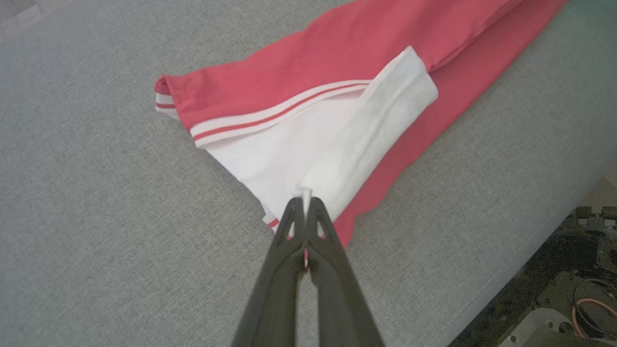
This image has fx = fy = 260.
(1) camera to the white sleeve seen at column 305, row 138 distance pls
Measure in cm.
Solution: 17.0
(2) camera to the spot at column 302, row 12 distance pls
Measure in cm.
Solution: 24.2
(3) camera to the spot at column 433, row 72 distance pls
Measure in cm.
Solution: 21.4
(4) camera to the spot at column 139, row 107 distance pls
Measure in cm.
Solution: 21.1
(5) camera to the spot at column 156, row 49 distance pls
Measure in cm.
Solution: 23.1
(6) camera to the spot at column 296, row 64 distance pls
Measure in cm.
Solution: 19.7
